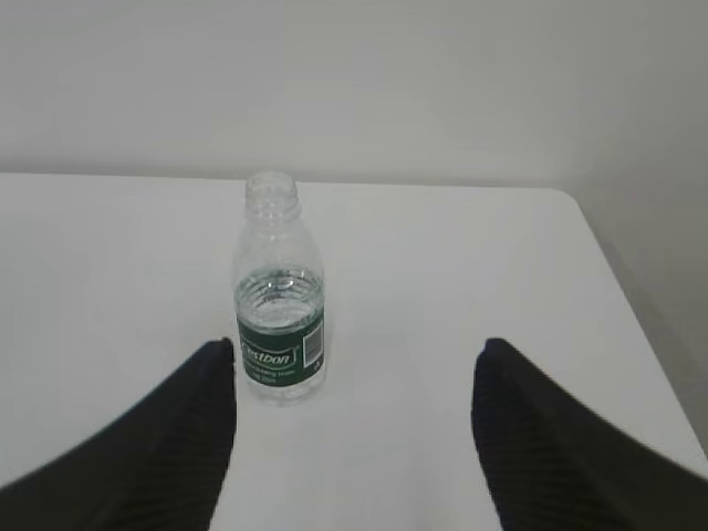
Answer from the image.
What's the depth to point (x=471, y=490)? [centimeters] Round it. 33 cm
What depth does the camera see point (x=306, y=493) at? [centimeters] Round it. 33 cm
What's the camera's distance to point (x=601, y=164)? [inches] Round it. 24 in
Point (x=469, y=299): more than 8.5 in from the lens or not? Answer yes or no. yes
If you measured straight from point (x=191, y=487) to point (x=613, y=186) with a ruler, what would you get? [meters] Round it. 0.63 m
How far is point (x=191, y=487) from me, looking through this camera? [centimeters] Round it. 9 cm
